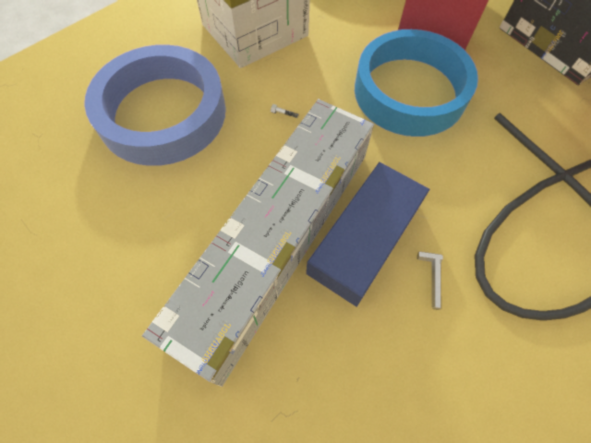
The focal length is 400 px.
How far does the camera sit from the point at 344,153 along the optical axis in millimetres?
255

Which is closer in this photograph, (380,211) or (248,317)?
(248,317)

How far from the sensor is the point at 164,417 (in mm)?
224

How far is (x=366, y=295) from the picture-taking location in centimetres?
25.5

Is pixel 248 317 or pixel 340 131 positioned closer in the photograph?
pixel 248 317

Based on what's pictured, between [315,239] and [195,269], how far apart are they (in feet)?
0.29

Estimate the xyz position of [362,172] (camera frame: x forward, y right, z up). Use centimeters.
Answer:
(29.7, 5.0, 3.7)

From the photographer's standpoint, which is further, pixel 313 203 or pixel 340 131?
pixel 340 131

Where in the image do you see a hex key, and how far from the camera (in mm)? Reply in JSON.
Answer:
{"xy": [435, 277], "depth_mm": 255}

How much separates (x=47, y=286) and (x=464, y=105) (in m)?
0.32

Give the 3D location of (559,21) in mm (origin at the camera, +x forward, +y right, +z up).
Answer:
(321, 213, 162)

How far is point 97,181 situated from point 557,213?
333 millimetres

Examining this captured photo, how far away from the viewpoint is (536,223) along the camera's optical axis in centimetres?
27.8

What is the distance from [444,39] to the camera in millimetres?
325

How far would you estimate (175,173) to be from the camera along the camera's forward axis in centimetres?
29.5

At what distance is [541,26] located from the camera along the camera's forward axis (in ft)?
1.09

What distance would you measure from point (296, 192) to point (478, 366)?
0.15 meters

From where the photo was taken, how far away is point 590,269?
0.26 meters
